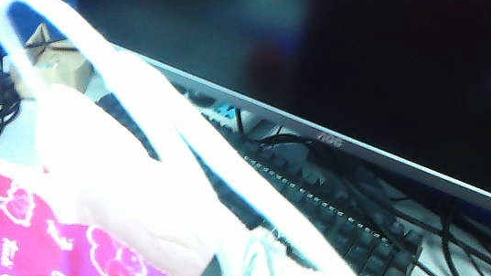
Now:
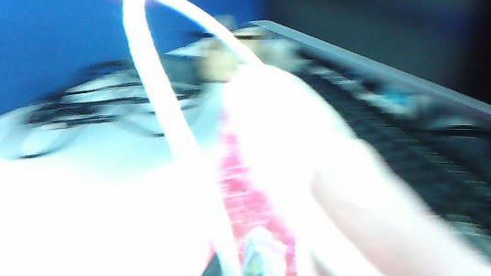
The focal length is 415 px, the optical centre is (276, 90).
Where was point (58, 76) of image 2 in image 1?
out of view
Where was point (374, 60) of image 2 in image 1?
[197, 76]
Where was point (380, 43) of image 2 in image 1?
[202, 59]
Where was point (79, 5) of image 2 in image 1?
out of view
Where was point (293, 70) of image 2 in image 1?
hidden
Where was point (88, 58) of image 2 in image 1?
out of view
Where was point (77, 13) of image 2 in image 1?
out of view
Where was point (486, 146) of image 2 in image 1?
[302, 151]
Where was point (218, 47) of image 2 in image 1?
[30, 60]
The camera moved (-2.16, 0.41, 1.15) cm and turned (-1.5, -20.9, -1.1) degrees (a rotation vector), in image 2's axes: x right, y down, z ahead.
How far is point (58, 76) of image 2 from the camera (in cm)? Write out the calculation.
Match in image 1: out of view, so can't triangulate
Depth ≈ 63.4 cm
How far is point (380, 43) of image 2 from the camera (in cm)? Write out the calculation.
Match in image 1: (202, 59)
Lens distortion: small
With the camera's turn undone = (202, 59) rotated by (1.5, 20.9, 1.1) degrees = (356, 48)
Parallax in x = 356 - 380 = -24 px
Pixels from centre = 356 - 276 = 80 px
Depth = (focal length * move right - pixels from centre * move ahead) / parallax = (415 * (-2.16) - 80 * 1.15) / (-24) = (-896.4 - 92) / (-24) = -988.4 / (-24) = 41.2 cm
